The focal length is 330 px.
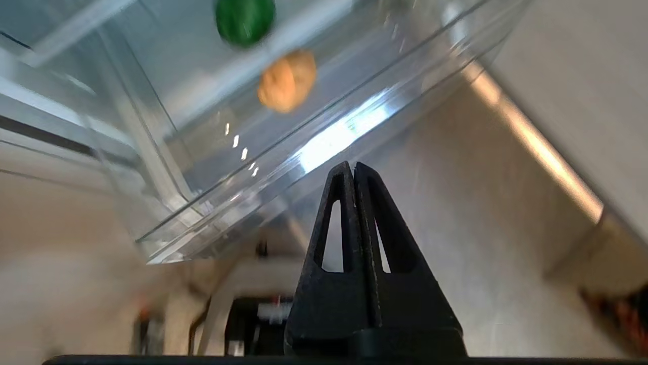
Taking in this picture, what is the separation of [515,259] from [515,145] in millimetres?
413

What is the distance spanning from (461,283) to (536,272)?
24.7 centimetres

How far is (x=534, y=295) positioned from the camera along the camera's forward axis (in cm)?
108.5

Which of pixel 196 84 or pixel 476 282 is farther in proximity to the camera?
pixel 476 282

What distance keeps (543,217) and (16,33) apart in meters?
1.372

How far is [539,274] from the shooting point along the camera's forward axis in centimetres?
109.7

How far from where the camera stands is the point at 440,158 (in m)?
1.249

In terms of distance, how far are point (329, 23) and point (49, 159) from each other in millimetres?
463

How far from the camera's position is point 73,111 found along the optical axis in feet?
1.373

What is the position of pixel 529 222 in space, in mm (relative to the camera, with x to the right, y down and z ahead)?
(721, 146, 1141)

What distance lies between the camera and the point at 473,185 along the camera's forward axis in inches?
47.45

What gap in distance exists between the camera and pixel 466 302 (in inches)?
44.17

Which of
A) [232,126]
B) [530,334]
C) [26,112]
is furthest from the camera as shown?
[530,334]

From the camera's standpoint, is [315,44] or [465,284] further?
[465,284]

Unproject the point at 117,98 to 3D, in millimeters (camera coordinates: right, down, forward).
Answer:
(-296, -118, 466)

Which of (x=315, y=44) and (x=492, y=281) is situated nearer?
(x=315, y=44)

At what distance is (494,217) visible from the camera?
1166mm

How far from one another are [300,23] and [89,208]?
1.648 ft

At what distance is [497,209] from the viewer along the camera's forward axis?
1.171 metres

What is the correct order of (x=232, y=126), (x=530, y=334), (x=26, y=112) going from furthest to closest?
(x=530, y=334) > (x=232, y=126) > (x=26, y=112)

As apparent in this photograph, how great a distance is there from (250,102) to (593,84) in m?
0.438

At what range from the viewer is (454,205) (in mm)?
1202

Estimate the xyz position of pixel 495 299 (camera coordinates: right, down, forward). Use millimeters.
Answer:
(582, 404, 1106)
